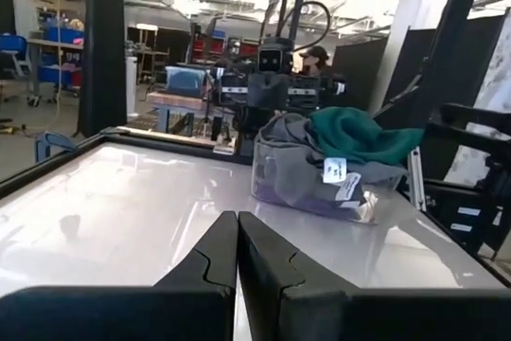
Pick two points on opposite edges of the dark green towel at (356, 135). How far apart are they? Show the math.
Actual size ≈ 18.3 cm
Edge pixels: (312, 127), (416, 146)
Size in pixels = √((416 - 312)² + (146 - 127)²) = 106 px
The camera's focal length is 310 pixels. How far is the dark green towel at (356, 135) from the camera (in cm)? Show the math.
Distance = focal length × actual size / size in pixels = 310 × 18.3 / 106 = 53.5 cm
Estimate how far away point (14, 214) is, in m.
0.436
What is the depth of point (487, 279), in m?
0.424
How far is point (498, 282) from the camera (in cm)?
41.9
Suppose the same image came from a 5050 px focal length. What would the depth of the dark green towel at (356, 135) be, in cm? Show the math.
Distance = focal length × actual size / size in pixels = 5050 × 18.3 / 106 = 871.8 cm
